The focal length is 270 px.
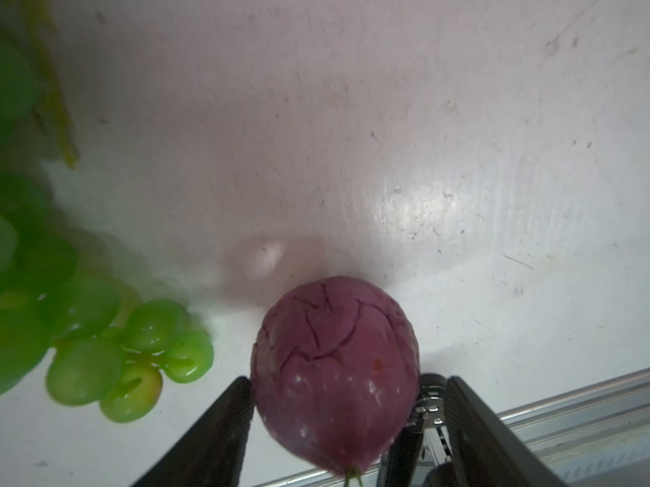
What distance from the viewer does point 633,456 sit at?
0.753ft

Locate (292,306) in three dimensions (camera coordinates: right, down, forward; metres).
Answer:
(-0.011, 0.020, 0.096)

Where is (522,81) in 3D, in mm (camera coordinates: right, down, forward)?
(70, -54, 91)

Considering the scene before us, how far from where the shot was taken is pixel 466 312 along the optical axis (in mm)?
137

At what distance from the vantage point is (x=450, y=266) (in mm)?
123

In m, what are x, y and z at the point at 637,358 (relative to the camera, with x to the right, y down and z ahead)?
(0.217, 0.075, 0.173)

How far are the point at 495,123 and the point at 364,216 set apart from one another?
58mm

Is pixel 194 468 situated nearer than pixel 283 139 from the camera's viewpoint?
Yes

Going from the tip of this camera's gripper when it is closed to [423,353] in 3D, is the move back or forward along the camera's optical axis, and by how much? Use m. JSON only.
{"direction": "forward", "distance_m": 0.052}

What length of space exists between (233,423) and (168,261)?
0.196 ft

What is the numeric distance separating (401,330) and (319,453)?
4.2 centimetres

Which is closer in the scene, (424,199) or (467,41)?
(467,41)

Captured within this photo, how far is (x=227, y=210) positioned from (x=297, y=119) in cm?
4.0

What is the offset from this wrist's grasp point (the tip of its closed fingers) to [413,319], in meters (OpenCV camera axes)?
(0.037, -0.013, 0.040)

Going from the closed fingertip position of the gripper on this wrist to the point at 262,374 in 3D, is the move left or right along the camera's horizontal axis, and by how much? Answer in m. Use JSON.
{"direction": "left", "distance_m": 0.027}

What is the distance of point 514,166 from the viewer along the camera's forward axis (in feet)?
0.342

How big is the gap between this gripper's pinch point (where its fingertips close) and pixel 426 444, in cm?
9.1

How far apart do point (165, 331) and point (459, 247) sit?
0.404 ft

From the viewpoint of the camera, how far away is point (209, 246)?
0.354 ft

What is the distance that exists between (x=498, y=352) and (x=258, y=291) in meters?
0.141

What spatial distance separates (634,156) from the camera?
10.7cm

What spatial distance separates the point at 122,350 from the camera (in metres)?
0.096

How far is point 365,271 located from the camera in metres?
0.120

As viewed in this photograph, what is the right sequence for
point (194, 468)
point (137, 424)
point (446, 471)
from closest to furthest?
point (194, 468) < point (446, 471) < point (137, 424)

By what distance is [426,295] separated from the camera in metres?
0.130

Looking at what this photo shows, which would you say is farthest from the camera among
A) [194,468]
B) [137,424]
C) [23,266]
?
[137,424]

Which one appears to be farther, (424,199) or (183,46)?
(424,199)
